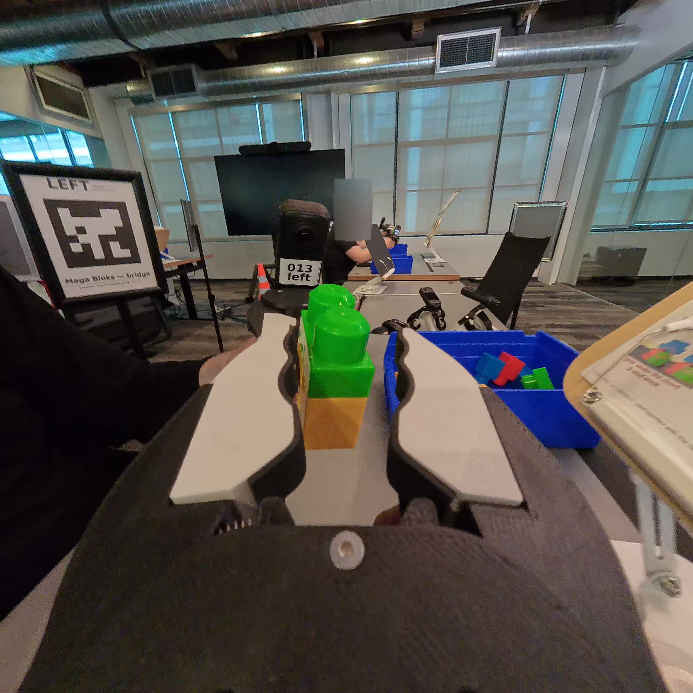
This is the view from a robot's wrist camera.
Of the two, the spot at (436, 30) and the spot at (421, 303), which one is farther back?
the spot at (436, 30)
Guess how far the spot at (413, 495) is from the lens. No need to be exact.
7 centimetres
The spot at (436, 30) and the spot at (421, 303): distance? No need to be exact.
432 centimetres
What is the depth value of the spot at (17, 533)? No need to be exact.
26 centimetres
Find the distance between the spot at (471, 387) and the spot at (17, 533). No need to be exact.
41 centimetres
Report the depth value at the spot at (551, 427). No need to be exact.
39 centimetres
Depth comparison between the spot at (389, 163) and the spot at (471, 387): which is farther?
the spot at (389, 163)
